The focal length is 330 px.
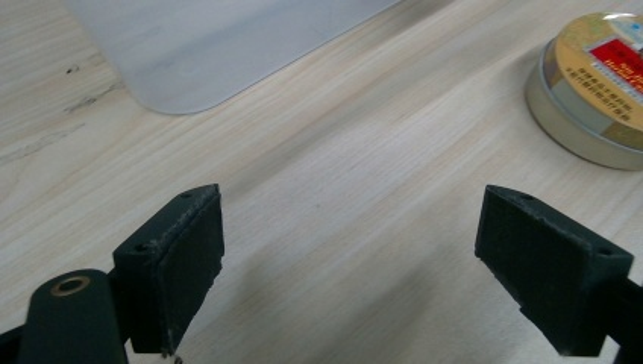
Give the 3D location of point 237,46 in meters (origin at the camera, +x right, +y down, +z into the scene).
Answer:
(-0.043, -0.070, 0.169)

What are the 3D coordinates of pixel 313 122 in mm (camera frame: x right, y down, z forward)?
(-4, -27, 148)

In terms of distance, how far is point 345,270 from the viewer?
0.119m

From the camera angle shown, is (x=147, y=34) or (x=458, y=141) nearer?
(x=458, y=141)

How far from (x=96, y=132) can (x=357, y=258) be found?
126mm

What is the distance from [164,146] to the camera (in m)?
0.142

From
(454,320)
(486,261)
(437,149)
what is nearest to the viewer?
(486,261)

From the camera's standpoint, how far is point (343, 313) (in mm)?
112

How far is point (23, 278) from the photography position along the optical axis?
11.7cm

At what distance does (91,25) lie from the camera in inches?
6.91

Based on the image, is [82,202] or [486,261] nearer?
[486,261]

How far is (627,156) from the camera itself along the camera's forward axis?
12.7cm

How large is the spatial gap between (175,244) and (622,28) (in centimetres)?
19.3

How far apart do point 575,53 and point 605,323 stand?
11.8 centimetres

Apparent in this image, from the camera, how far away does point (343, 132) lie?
145 mm

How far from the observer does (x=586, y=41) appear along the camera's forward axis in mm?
137

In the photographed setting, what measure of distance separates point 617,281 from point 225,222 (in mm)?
113

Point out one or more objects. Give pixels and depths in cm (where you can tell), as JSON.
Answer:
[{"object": "clear box", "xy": [205, 46]}, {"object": "tin", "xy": [595, 91], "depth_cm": 12.5}]
